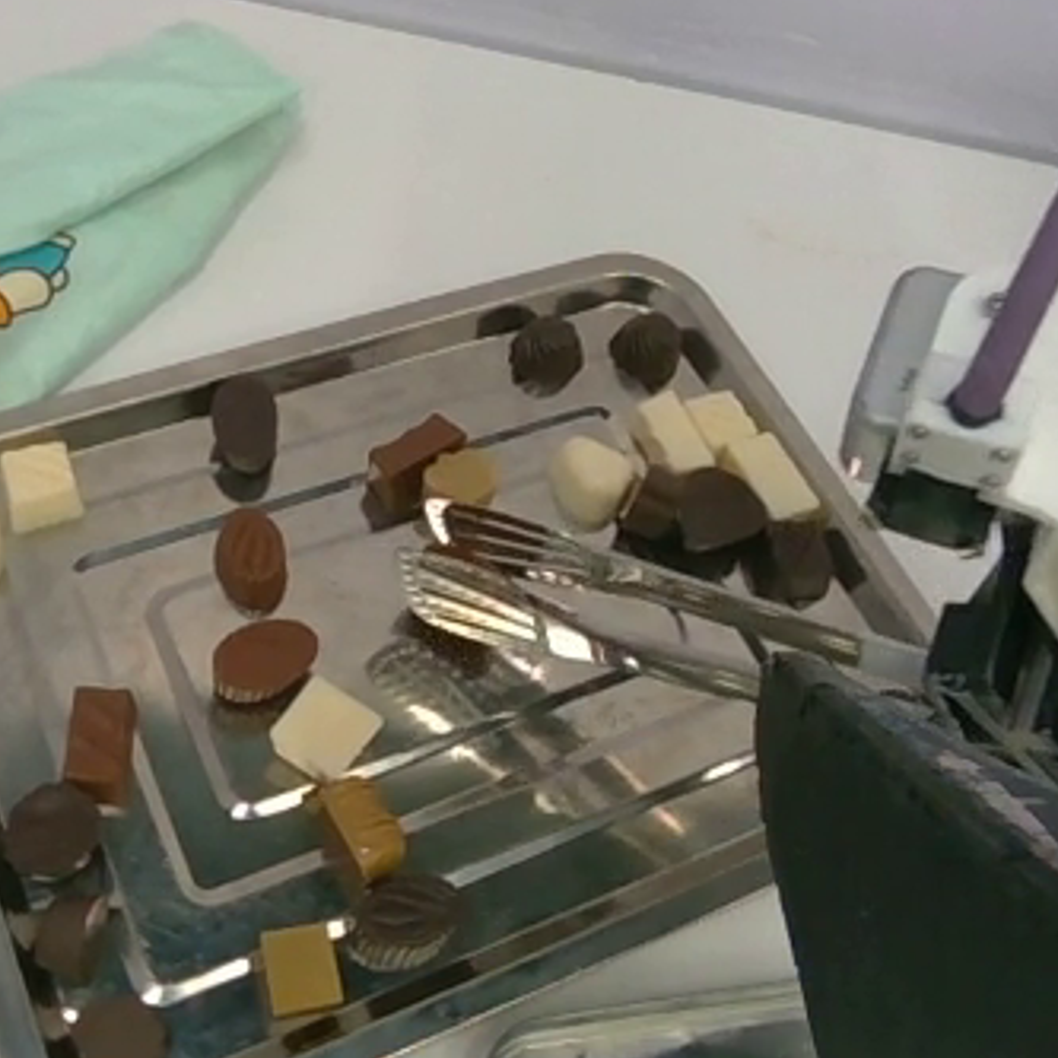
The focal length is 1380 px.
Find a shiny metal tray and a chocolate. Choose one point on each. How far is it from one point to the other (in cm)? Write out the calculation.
Shiny metal tray: at (560, 776), depth ≈ 45.6 cm
Chocolate: at (252, 541), depth ≈ 47.9 cm
Offset in the image plane ≈ 13.0 cm
Depth offset = 47.9 - 45.6 = 2.3 cm
Distance = sqrt(offset in the image plane^2 + depth offset^2) = sqrt(13.0^2 + 2.3^2) = 13.2 cm
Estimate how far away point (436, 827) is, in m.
0.442
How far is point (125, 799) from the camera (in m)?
0.434
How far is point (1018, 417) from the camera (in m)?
0.246
